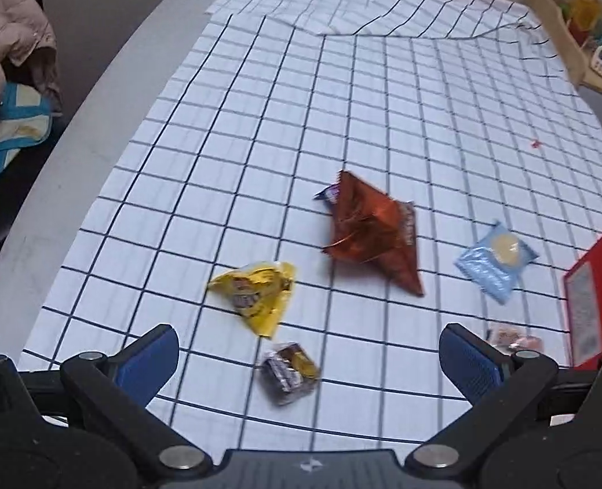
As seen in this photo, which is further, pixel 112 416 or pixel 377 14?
pixel 377 14

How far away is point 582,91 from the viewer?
28.23 inches

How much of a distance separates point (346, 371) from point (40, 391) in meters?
0.254

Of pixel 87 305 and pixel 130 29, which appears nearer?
pixel 87 305

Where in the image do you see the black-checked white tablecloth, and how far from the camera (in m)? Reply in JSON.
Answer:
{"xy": [372, 117], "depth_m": 0.501}

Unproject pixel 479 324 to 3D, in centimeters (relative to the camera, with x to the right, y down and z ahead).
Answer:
(15.6, 7.2, 35.5)

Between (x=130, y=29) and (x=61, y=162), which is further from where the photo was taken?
(x=130, y=29)

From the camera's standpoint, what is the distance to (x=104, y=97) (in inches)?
17.36

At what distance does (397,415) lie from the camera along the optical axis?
297mm

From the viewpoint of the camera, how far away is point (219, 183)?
0.396 metres

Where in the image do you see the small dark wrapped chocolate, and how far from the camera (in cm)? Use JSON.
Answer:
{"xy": [290, 371], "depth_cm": 27.7}

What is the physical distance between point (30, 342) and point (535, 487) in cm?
32.6

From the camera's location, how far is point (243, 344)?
309 millimetres

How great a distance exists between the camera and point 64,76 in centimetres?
111.0

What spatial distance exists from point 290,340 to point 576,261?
341 millimetres

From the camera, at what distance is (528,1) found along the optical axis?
0.849m

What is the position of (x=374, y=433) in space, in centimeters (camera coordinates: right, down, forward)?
(5.1, 13.5, 28.5)

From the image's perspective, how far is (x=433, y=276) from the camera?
1.238 feet

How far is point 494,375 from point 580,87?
874 millimetres
